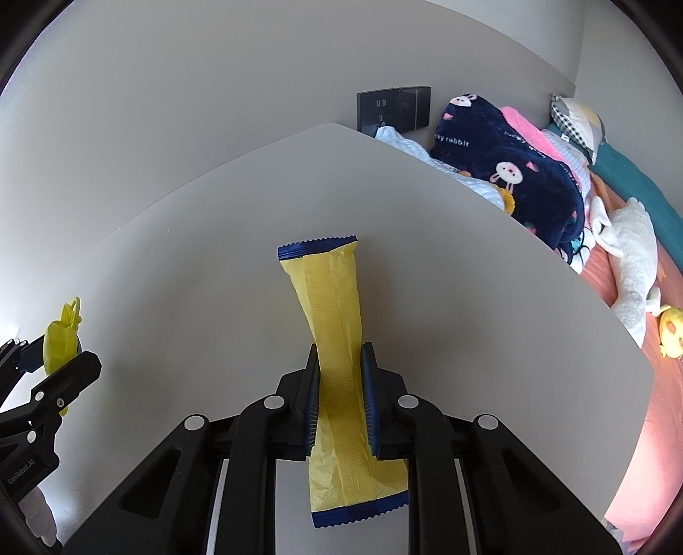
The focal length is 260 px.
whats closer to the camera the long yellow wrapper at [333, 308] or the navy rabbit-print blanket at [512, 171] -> The long yellow wrapper.
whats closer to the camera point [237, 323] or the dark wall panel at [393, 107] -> Point [237, 323].
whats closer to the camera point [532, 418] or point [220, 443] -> Point [220, 443].
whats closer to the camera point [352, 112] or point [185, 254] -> Point [185, 254].
